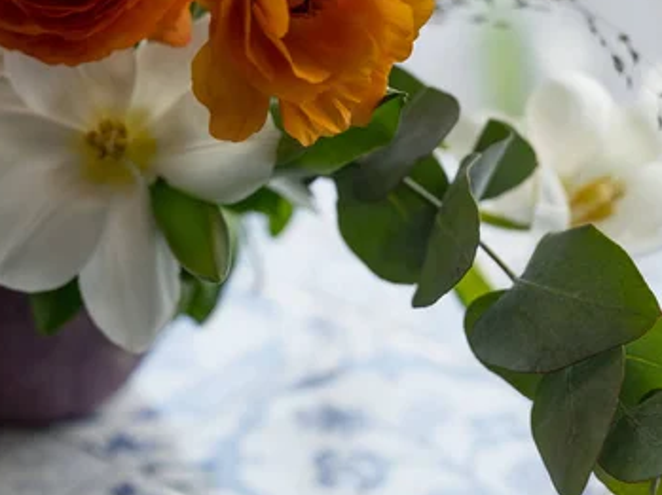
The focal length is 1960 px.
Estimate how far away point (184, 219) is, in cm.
59.1
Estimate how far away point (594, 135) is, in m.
0.650
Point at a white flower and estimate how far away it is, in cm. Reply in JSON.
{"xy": [88, 177], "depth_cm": 60.3}
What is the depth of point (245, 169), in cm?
57.8
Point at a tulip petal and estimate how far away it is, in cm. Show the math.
Position in the image: (131, 274)
Edge pixels: (133, 351), (135, 181)
Span in pixels = √((135 - 133)² + (351 - 181)²) = 170 px
Physical span ≈ 5.2 cm
Depth = focal length · physical span / span in pixels = 1960 · 5.2 / 170 = 60.0 cm
